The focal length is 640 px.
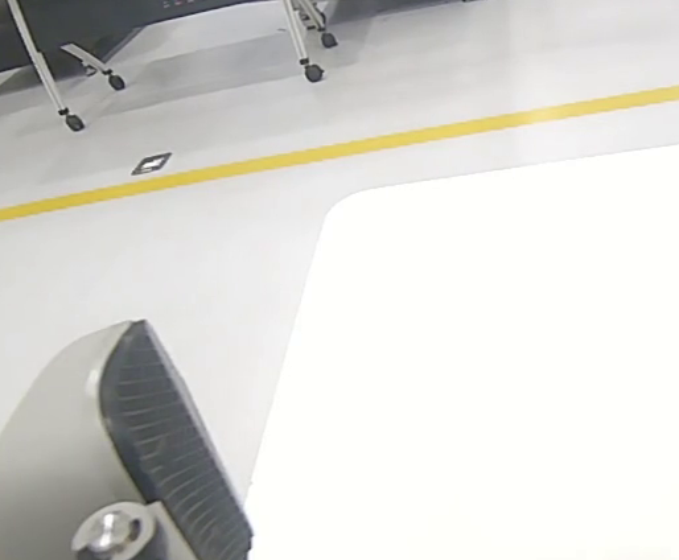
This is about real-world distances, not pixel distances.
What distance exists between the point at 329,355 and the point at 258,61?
2725 mm

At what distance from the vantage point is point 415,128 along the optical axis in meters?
2.079

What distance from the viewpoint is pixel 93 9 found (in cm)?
268.7

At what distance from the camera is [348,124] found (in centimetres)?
221.8

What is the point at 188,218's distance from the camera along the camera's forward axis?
6.629ft

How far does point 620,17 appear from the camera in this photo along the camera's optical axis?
228.8 centimetres

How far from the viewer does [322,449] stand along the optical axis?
1.039ft

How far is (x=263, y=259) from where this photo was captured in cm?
173.2

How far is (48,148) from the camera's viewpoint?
2.756 m

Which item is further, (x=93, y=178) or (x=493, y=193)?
(x=93, y=178)

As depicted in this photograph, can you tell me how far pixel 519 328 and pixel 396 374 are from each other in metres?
0.070

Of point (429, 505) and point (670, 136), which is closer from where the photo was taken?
point (429, 505)

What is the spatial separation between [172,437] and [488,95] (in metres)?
2.165

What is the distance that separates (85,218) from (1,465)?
2.235 m

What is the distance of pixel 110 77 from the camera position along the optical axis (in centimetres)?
297.8

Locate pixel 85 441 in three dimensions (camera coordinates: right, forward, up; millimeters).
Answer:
(-35, 98, -23)

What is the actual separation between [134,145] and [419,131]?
1093 mm

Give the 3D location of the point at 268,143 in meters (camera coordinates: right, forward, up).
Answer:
(-0.222, 2.273, 0.449)

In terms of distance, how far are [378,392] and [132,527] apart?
247 millimetres

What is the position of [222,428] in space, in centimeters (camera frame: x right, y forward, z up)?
(-22.8, 132.3, -29.5)

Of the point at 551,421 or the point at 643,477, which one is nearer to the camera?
the point at 643,477

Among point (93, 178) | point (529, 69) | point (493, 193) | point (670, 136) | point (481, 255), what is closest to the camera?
point (481, 255)

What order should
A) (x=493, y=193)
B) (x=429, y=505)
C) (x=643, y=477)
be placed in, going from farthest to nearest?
1. (x=493, y=193)
2. (x=429, y=505)
3. (x=643, y=477)
